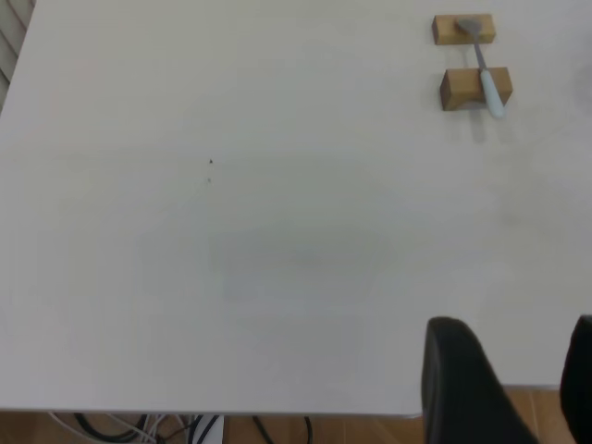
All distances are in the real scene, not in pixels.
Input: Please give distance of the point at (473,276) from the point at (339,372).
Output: Approximately 0.144 metres.
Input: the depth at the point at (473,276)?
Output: I'd estimate 0.494 metres.
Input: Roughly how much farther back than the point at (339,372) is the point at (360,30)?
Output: My estimate is 0.158 metres.
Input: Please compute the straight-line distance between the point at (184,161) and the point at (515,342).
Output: They're about 0.338 metres apart.
